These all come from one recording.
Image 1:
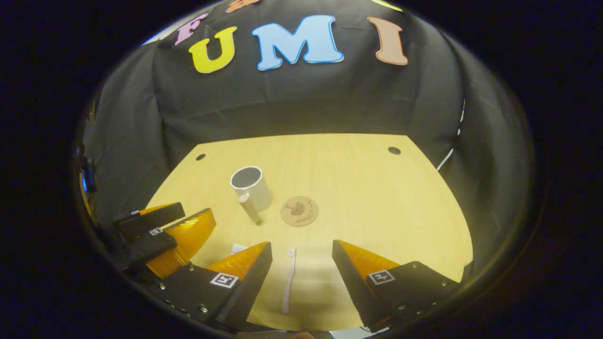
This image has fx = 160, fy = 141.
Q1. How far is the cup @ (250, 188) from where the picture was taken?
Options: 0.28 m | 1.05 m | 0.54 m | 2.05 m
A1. 0.28 m

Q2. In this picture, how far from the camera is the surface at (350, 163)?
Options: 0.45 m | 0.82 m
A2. 0.45 m

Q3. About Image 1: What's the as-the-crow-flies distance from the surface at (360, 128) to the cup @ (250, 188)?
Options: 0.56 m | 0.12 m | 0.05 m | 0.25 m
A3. 0.56 m

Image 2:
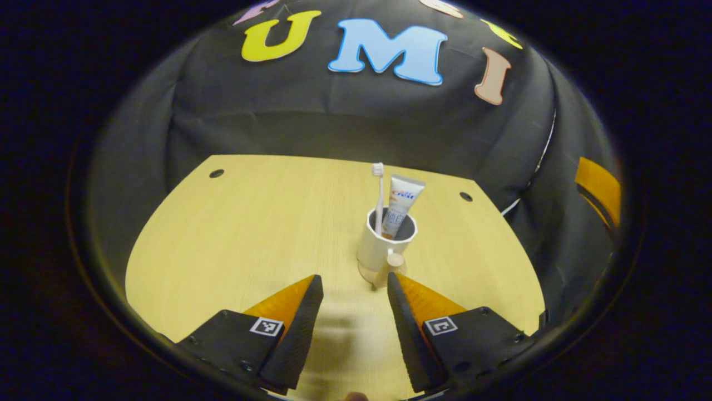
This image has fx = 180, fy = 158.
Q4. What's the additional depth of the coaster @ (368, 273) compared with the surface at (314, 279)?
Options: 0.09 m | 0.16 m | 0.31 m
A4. 0.16 m

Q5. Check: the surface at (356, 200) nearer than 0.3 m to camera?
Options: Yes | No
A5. No

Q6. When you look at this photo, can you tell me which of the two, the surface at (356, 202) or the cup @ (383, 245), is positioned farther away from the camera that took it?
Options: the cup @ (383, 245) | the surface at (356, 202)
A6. the surface at (356, 202)

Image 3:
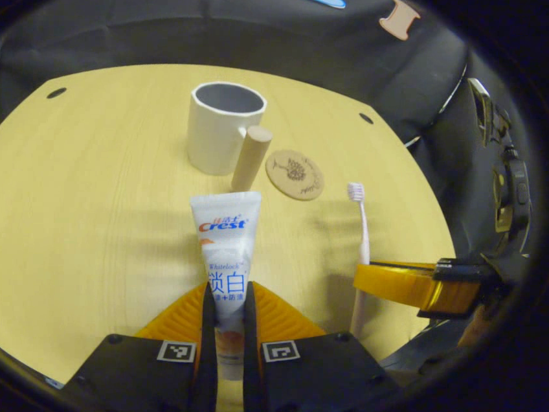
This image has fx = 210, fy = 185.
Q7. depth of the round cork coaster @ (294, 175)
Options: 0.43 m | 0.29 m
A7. 0.29 m

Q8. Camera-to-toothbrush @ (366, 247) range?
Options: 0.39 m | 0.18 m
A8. 0.18 m

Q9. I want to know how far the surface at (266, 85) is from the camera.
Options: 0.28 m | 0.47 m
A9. 0.47 m

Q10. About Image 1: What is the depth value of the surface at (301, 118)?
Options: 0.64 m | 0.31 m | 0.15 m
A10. 0.64 m

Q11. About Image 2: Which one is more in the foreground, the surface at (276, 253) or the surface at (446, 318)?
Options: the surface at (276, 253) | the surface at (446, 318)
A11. the surface at (446, 318)

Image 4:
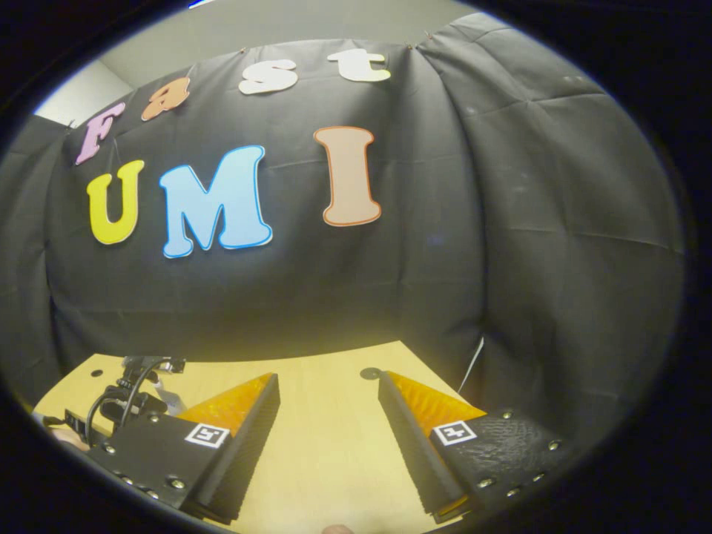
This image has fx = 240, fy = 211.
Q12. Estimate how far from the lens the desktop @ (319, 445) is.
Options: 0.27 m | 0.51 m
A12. 0.27 m

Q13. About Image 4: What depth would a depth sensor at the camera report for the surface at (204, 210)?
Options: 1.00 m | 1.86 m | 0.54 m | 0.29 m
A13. 0.54 m

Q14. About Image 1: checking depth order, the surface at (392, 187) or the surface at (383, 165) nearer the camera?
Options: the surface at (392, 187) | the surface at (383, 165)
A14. the surface at (392, 187)

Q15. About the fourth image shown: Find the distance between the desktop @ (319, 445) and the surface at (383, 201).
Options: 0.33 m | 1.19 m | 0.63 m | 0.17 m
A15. 0.63 m

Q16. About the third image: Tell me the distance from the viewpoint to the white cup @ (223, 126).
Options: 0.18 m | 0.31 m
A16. 0.18 m

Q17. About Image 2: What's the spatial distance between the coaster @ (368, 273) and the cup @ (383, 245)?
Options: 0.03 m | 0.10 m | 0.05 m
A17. 0.10 m

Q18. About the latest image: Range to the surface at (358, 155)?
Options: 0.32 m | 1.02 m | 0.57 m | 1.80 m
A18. 0.57 m

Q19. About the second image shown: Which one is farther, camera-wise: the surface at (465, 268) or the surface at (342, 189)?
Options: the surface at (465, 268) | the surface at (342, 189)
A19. the surface at (342, 189)

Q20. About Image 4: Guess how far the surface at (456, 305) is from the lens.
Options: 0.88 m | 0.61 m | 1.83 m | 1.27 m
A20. 0.61 m

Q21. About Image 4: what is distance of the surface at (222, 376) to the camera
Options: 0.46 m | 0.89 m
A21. 0.46 m

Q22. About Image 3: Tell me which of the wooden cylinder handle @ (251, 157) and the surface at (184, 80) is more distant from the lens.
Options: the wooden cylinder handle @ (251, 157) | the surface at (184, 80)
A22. the surface at (184, 80)

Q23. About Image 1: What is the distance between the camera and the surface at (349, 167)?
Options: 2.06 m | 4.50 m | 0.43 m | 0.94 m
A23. 0.43 m

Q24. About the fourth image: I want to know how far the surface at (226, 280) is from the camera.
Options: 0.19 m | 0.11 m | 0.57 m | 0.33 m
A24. 0.57 m

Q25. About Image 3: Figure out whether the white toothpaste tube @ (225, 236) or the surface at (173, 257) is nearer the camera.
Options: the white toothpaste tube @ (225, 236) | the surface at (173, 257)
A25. the white toothpaste tube @ (225, 236)

